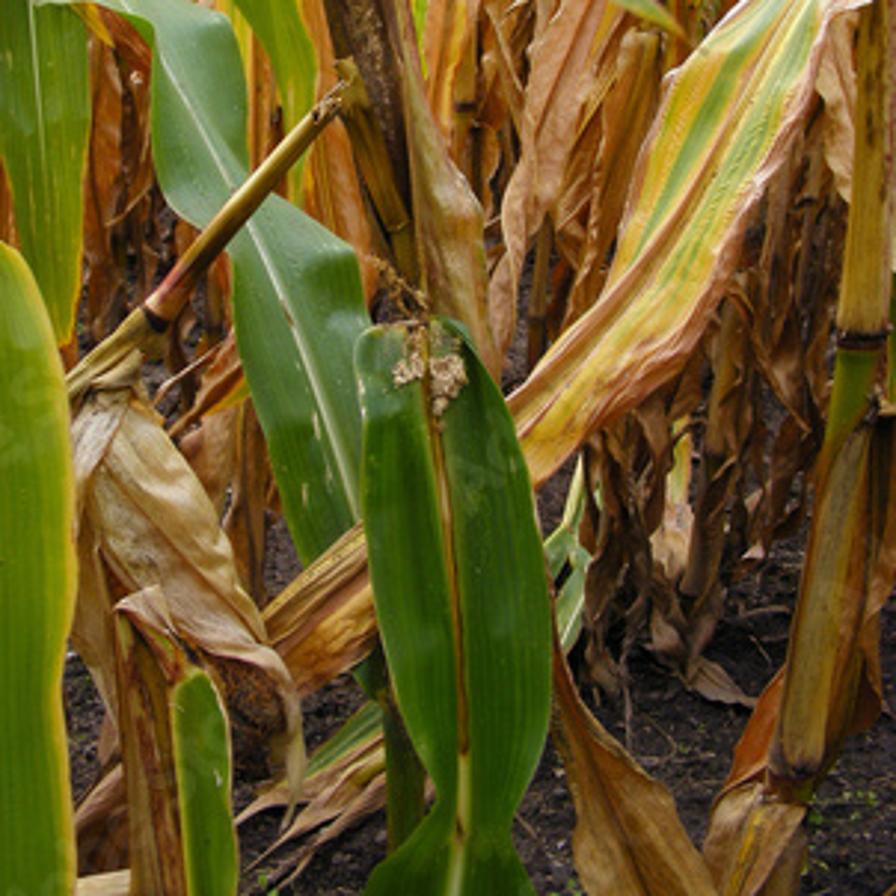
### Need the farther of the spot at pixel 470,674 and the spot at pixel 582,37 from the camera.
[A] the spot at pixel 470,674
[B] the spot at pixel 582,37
[B]

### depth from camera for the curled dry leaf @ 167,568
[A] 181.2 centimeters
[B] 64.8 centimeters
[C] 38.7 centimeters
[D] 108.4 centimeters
[D]

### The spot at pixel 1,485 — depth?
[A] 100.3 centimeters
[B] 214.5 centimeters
[A]

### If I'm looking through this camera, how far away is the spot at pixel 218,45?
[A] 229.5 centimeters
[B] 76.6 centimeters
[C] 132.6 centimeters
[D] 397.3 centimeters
[C]

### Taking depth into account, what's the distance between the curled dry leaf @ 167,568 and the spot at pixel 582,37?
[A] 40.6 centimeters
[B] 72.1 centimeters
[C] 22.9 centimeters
[B]

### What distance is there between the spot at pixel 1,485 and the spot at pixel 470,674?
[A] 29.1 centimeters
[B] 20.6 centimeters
[A]

